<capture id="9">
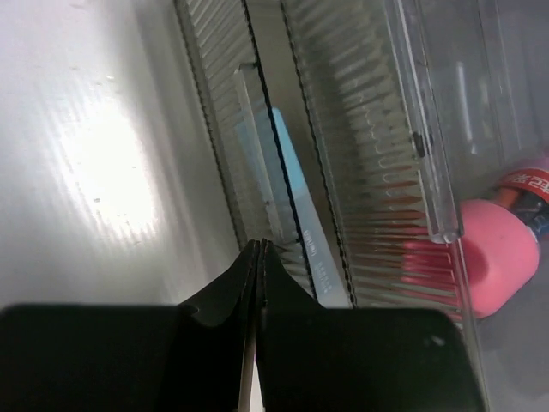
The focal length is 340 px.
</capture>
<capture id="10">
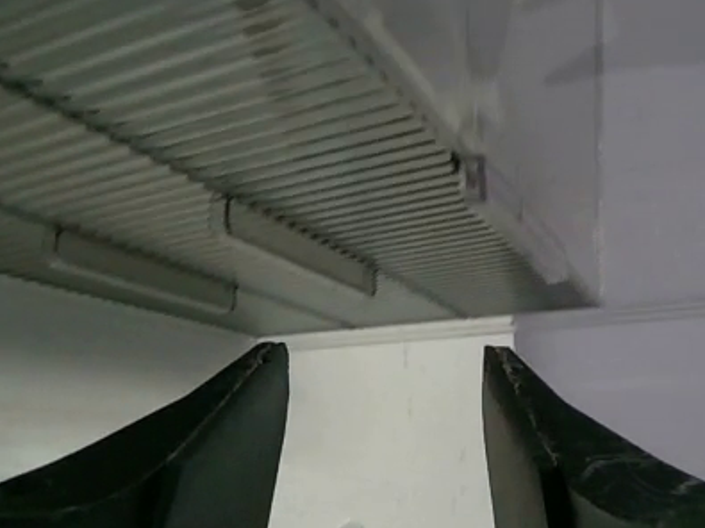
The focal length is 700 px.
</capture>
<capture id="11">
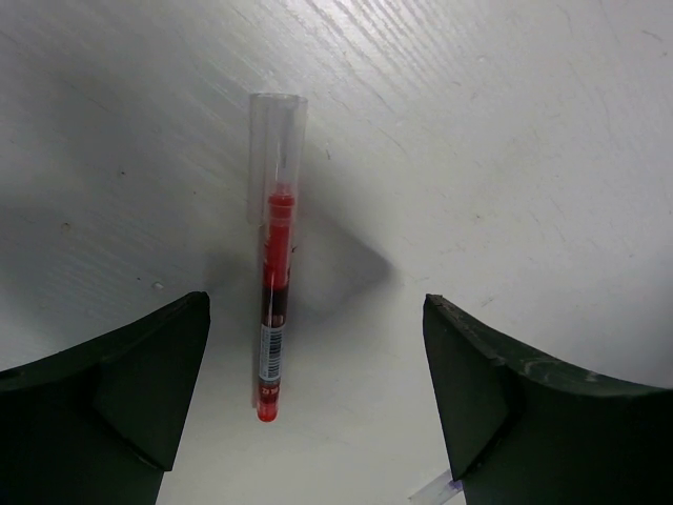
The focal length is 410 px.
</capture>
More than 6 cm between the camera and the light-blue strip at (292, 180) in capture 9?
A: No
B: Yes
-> B
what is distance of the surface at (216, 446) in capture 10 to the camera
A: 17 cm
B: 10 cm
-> B
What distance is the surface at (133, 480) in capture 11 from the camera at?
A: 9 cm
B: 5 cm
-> A
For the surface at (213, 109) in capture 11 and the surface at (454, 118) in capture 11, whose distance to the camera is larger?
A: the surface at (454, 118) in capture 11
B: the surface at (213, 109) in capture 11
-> A
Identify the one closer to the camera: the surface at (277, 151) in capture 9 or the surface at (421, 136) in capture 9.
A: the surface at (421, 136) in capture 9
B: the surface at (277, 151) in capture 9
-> A
